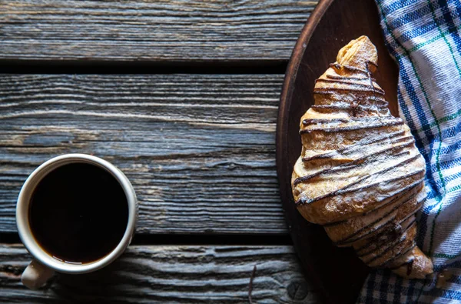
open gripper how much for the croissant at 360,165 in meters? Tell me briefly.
Edge to edge, the croissant at 360,165 spans 0.084 m.
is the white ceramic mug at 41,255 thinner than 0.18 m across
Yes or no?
Yes.
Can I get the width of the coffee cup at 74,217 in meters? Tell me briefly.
The coffee cup at 74,217 has a width of 0.081 m.
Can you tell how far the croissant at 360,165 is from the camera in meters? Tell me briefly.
The camera is separated from the croissant at 360,165 by 0.455 m.
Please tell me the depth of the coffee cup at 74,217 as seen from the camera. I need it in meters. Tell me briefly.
The coffee cup at 74,217 has a depth from the camera of 0.485 m.
